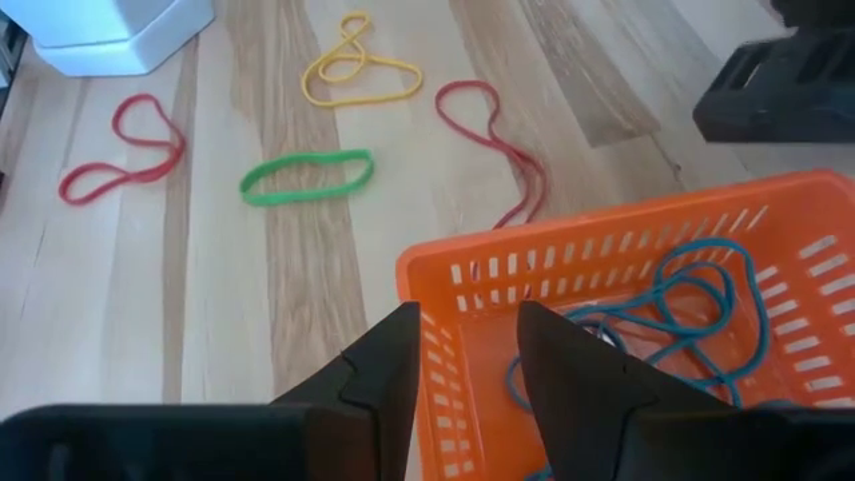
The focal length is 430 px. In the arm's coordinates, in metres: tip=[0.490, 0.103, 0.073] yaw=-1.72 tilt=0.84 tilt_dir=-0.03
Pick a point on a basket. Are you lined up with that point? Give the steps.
Basket: pixel (565, 262)
Going straight down, the gripper lands at: (479, 376)
Gap right in the image ≈ 0.035 m
Gap up in the image ≈ 0.037 m
Image right, in the arm's axes = (cos(yaw), sin(yaw)) = (cos(-1.72), sin(-1.72)) = (-0.149, -0.989)
Image up, in the arm's axes = (-sin(yaw), cos(yaw)) = (0.989, -0.149)
Move = gap right × image right + gap up × image up = 0.035 × (-0.149, -0.989) + 0.037 × (0.989, -0.149) = (0.031, -0.040) m
Goal = tip + move = (0.490, 0.103) + (0.031, -0.040) = (0.521, 0.063) m
Length of the move = √(0.031² + (-0.040)²) = 0.051 m
Lined up (within 0.02 m)? 0.051 ≥ 0.02, so no
